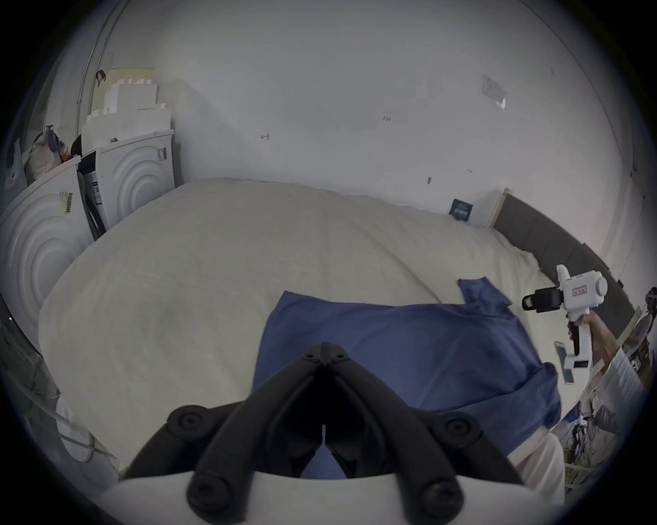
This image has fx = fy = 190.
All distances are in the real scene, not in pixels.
Query: What is the Euclidean distance between point <348, 299> and point <451, 297>? Tell me briefly.
Result: Between point <348, 299> and point <451, 297>, the distance is 10.5 inches.
Query: Is point <194, 400> at a shallower depth than point <348, 299>? True or false?
Result: True
Query: distance between point <185, 402> and point <432, 350>? Use a full sentence.
Result: Point <432, 350> lies at a distance from point <185, 402> of about 15.1 inches.
